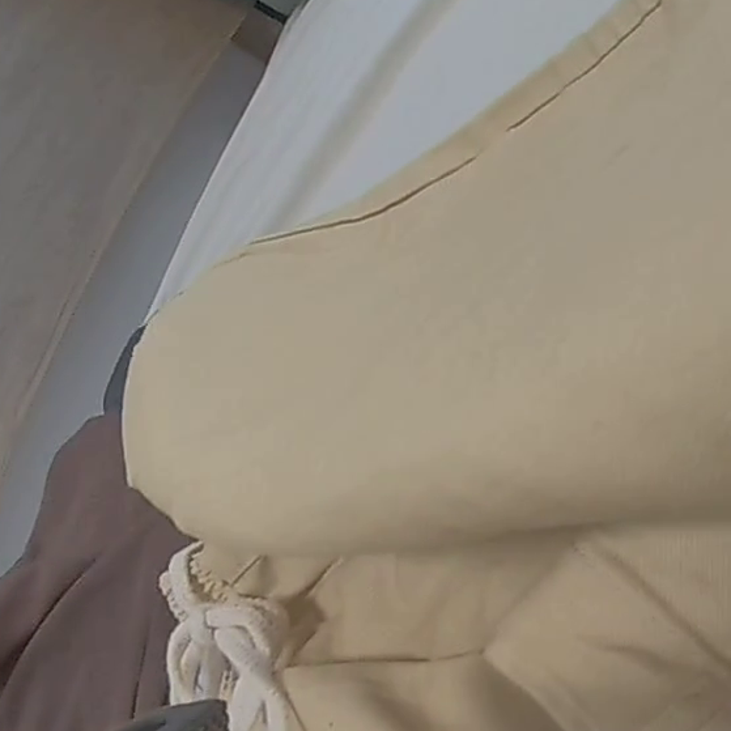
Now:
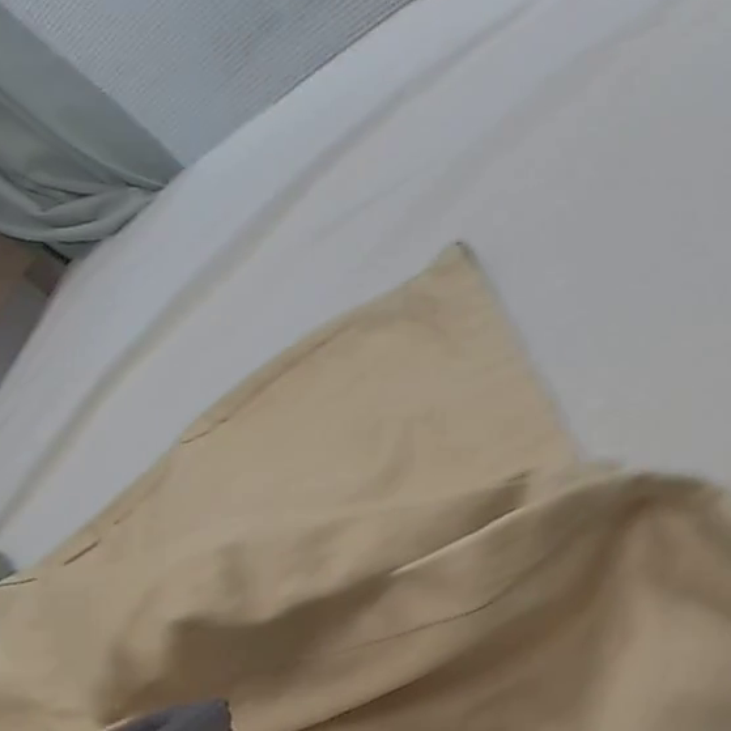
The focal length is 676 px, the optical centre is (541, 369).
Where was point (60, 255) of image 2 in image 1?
[273, 10]
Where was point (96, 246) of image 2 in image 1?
out of view
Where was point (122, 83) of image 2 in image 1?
out of view
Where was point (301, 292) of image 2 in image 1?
out of view
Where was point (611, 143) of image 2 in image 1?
out of view
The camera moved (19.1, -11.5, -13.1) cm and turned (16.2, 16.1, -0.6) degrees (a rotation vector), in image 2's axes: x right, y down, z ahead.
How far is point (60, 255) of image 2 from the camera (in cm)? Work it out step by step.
In image 1: (273, 10)
Lens distortion: too large to triangulate
Estimated depth ≈ 119.9 cm
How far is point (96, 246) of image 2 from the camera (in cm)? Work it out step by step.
In image 1: out of view, so can't triangulate
Estimated depth ≈ 114.8 cm
